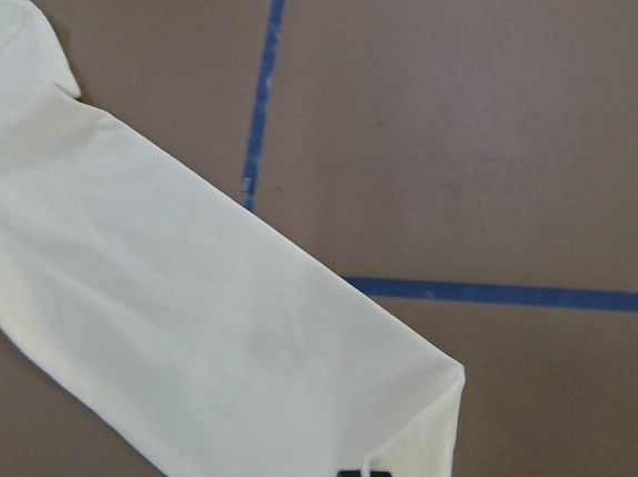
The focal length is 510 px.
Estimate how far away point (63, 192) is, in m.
0.345
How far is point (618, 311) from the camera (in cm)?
25.5
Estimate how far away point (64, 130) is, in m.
0.363
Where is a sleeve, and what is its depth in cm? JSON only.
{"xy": [232, 358], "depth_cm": 28.4}
